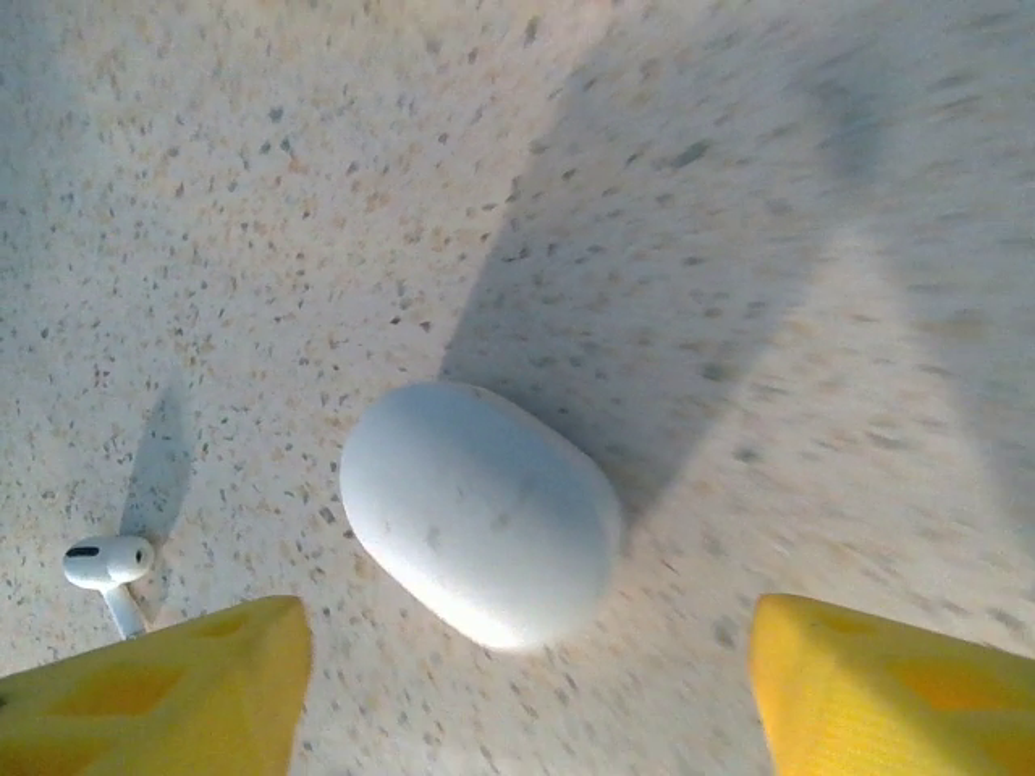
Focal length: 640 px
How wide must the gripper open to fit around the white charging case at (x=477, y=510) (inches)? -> 2.3in
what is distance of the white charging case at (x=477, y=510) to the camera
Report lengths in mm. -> 117mm
